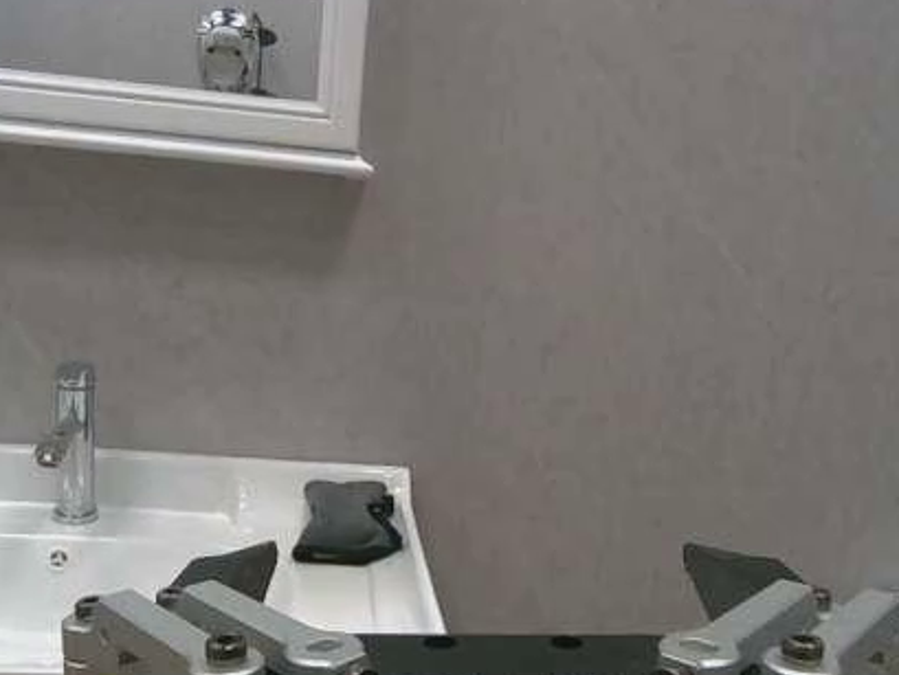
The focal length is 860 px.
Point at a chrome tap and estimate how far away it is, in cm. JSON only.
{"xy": [67, 449], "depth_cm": 93.8}
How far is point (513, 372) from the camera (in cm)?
114.4
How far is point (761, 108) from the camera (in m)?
1.118
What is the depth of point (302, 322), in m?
1.097
